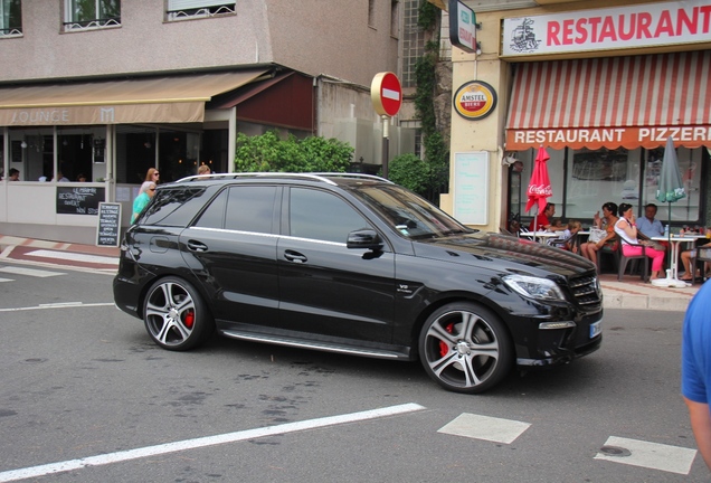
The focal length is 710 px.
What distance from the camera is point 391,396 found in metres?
5.53

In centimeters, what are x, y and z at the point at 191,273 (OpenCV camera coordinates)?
(-155, 30, 675)

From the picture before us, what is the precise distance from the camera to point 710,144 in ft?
38.5

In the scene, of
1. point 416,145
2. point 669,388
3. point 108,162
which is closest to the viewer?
point 669,388

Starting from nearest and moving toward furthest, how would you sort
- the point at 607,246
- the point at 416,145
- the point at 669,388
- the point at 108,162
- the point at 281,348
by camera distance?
the point at 669,388
the point at 281,348
the point at 607,246
the point at 108,162
the point at 416,145

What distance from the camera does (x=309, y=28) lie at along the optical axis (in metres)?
17.0

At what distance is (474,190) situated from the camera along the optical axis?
13672mm

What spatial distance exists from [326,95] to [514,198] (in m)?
5.80

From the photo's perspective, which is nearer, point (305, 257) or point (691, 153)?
point (305, 257)

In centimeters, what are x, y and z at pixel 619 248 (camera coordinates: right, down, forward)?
(435, 12, 1169)

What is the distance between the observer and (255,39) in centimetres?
1574

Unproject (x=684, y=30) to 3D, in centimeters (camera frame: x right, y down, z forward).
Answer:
(541, -347, 1170)

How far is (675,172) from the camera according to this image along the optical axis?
430 inches

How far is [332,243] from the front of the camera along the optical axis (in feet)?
20.2

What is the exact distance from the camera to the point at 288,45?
16.3m

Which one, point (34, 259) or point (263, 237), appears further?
point (34, 259)

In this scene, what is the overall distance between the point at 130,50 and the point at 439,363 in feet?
46.7

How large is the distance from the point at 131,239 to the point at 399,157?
989 centimetres

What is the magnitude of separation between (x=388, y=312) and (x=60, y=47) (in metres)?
15.6

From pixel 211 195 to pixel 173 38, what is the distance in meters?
10.9

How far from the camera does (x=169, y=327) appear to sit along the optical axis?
6930mm

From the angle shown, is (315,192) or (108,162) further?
(108,162)

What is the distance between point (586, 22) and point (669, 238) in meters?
4.03
